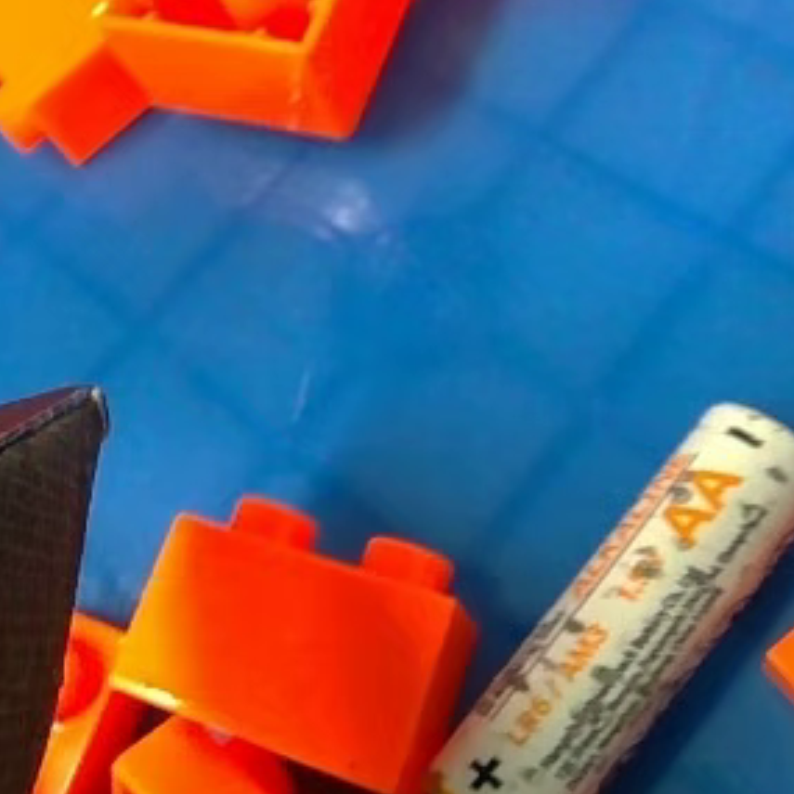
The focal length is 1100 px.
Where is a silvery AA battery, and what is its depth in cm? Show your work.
Pixel: (686, 555)
Endpoints: (568, 590), (686, 679)
Apparent size = √((686 − 568)² + (679 − 590)²) = 148 px
Physical size ≈ 1.3 cm
Depth = focal length × physical size ÷ apparent size = 1100 × 1.3 ÷ 148 = 9.7 cm
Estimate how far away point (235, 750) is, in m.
0.10
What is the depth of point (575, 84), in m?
0.14
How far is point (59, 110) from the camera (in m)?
0.15
